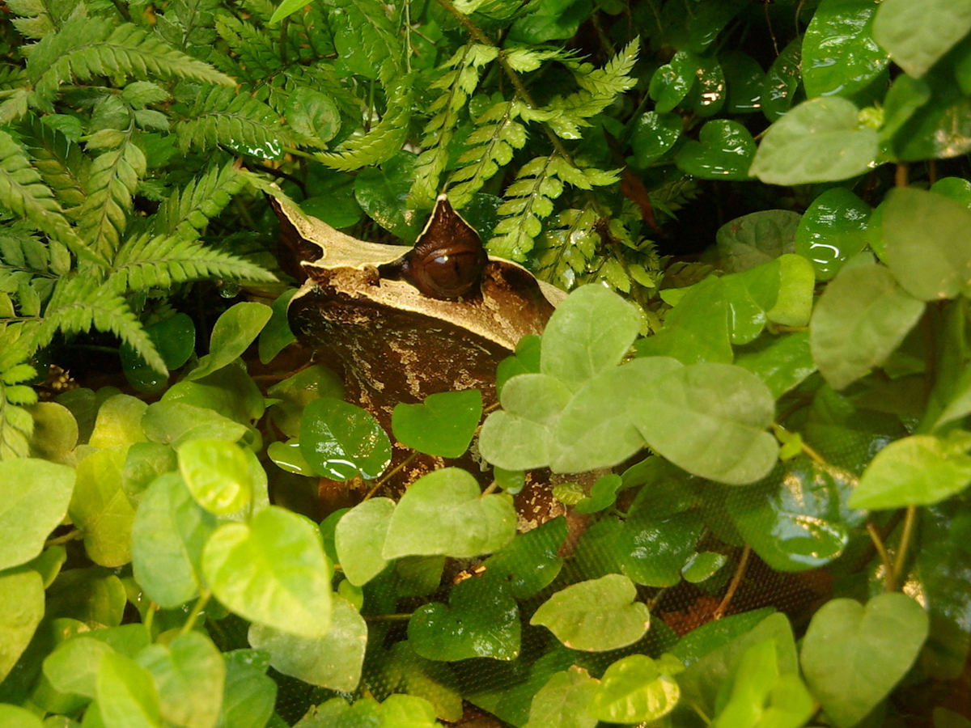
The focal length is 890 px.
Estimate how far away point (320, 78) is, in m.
0.249
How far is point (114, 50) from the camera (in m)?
0.197
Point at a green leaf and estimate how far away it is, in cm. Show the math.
Pixel: (710, 421)
Edges: (641, 394), (776, 448)
Apparent size = sqrt((776 - 641)^2 + (448 - 394)^2) = 145 px
True size ≈ 2.4 cm
Distance = focal length * true size / apparent size = 890 * 2.4 / 145 = 14.7 cm
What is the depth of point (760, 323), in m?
0.167
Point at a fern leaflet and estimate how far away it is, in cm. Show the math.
Pixel: (108, 57)
Edges: (29, 57), (235, 82)
Apparent size = sqrt((235 - 29)^2 + (82 - 57)^2) = 208 px
True size ≈ 4.6 cm
Distance = focal length * true size / apparent size = 890 * 4.6 / 208 = 19.7 cm
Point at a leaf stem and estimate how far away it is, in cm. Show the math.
Pixel: (905, 542)
Edges: (898, 574), (912, 505)
Apparent size = sqrt((912 - 898)^2 + (574 - 505)^2) = 70 px
True size ≈ 1.1 cm
Distance = focal length * true size / apparent size = 890 * 1.1 / 70 = 14.0 cm
